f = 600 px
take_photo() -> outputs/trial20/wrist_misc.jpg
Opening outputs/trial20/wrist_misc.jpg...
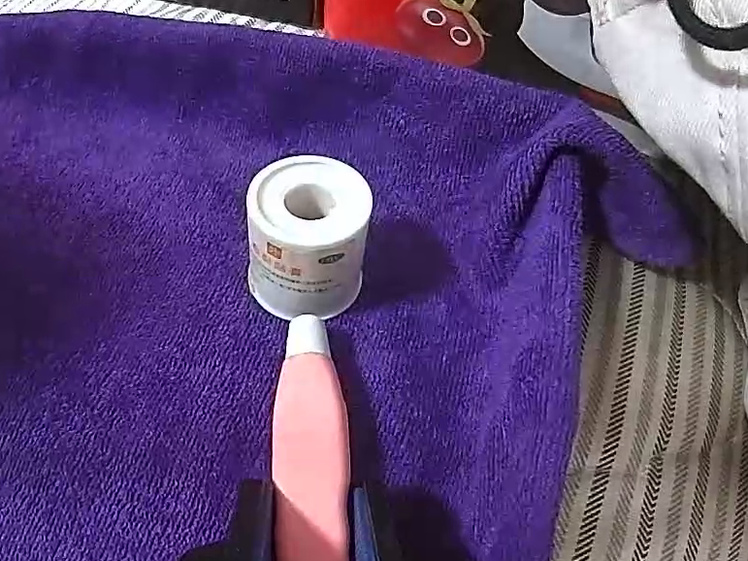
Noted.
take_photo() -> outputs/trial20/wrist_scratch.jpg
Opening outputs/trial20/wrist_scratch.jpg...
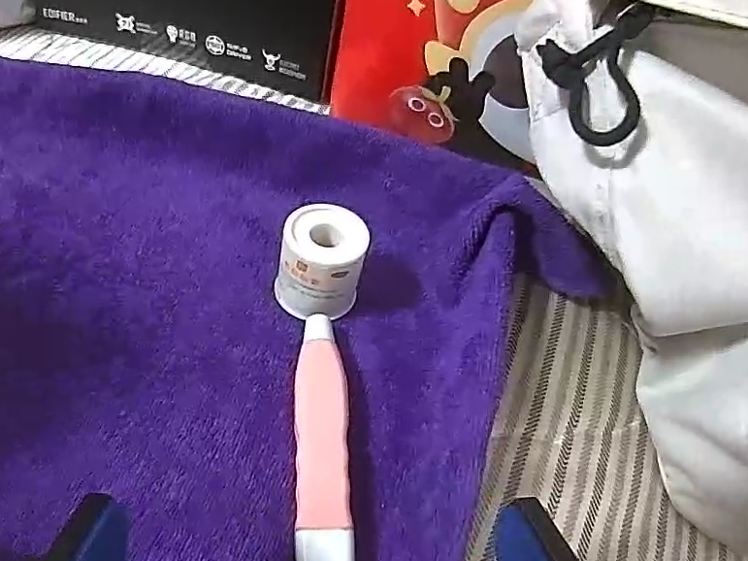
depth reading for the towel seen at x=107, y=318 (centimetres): 20.5
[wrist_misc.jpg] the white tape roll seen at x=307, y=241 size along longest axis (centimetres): 3.9
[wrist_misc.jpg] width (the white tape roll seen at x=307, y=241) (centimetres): 2.7
